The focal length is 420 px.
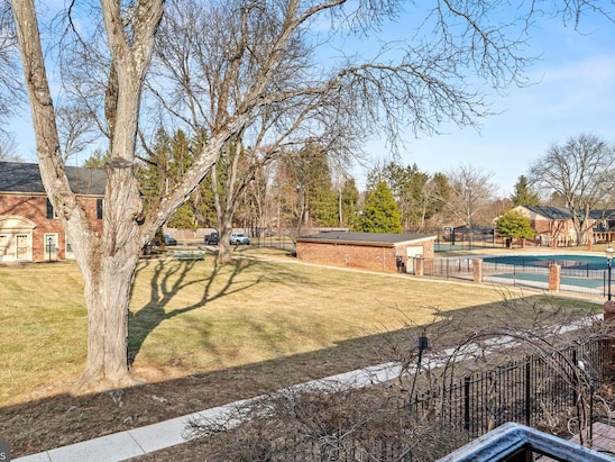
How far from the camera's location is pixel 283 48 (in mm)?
7917

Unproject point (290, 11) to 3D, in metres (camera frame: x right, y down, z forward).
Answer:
(-0.33, -4.13, 7.80)

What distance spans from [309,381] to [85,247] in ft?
15.2

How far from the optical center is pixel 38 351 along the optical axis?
890 cm

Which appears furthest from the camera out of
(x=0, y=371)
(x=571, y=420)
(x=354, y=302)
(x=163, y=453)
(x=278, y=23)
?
(x=354, y=302)

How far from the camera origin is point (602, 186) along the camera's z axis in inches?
2099

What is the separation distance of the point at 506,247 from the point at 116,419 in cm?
5193

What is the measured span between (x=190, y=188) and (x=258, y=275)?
15637 millimetres

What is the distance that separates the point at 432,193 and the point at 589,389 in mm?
61888

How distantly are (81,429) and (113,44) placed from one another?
608cm

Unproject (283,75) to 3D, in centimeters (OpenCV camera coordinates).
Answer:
(-93, -596, 1590)

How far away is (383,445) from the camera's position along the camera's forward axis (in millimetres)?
3475

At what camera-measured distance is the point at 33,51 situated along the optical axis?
6.51 meters

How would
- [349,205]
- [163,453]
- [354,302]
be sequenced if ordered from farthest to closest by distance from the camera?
1. [349,205]
2. [354,302]
3. [163,453]

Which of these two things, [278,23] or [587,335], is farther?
[278,23]

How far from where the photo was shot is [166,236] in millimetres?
46985

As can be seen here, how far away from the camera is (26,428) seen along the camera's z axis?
5.77m

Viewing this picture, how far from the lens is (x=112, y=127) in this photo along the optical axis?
7574 mm

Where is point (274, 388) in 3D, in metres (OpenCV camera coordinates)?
(-0.60, 2.83, 7.49)

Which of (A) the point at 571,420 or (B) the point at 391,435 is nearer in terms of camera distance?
(B) the point at 391,435

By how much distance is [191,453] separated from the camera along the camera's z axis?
17.3ft

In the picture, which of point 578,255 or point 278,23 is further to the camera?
point 578,255

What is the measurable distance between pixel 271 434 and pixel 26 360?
282 inches
